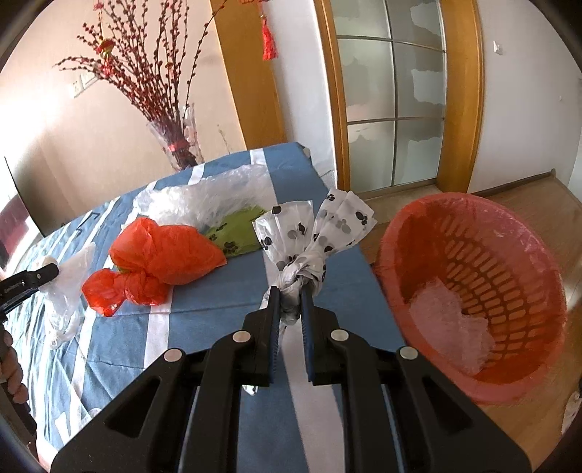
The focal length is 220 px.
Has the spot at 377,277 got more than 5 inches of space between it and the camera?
Yes

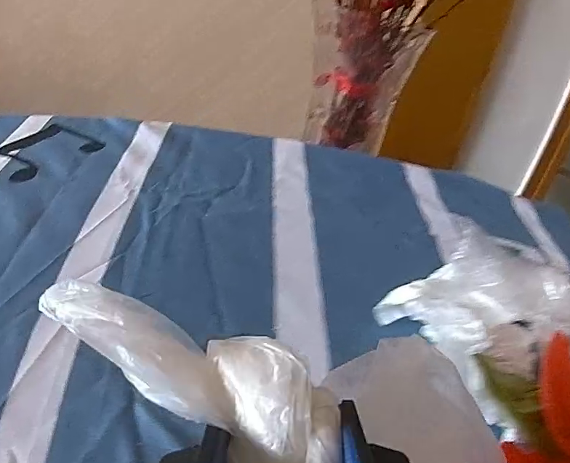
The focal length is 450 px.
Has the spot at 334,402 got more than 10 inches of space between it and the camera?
No

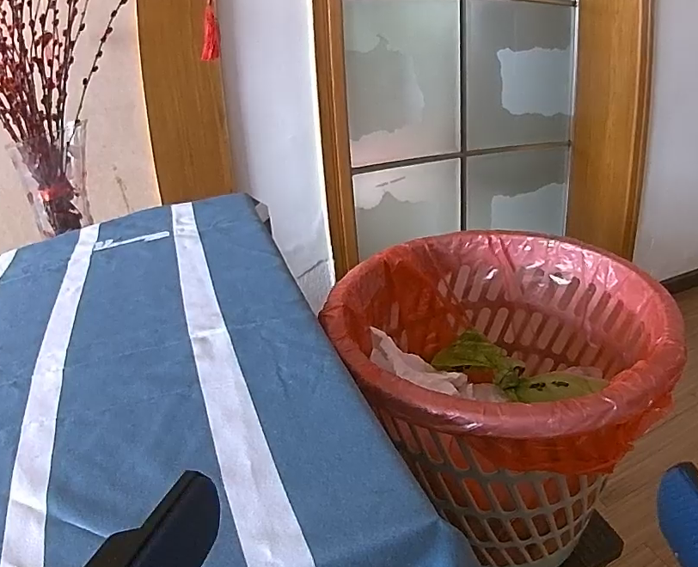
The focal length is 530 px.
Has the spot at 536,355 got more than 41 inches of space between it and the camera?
No

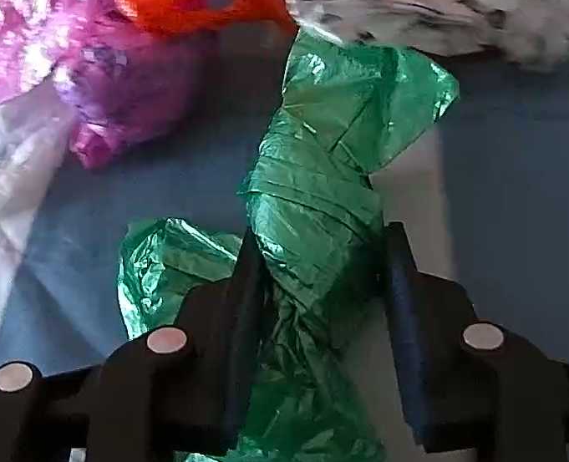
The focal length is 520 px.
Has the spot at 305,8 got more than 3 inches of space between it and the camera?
Yes

